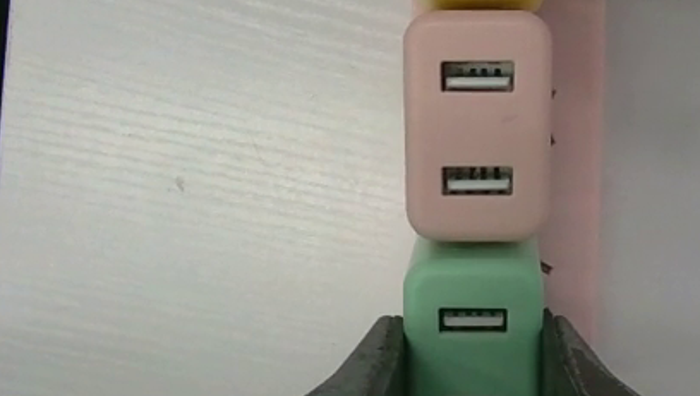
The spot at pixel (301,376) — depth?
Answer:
Approximately 8.7 inches.
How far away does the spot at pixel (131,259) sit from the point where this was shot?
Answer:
8.9 inches or so.
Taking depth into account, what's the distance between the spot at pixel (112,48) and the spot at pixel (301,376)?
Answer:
Just about 4.1 inches.
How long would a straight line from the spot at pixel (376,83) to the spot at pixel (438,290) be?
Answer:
3.5 inches
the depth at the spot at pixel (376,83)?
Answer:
8.1 inches, roughly.
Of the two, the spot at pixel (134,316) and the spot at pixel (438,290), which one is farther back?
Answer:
The more distant is the spot at pixel (134,316).
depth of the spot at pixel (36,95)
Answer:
It's about 8.8 inches away.
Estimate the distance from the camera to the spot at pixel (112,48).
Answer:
8.6 inches.
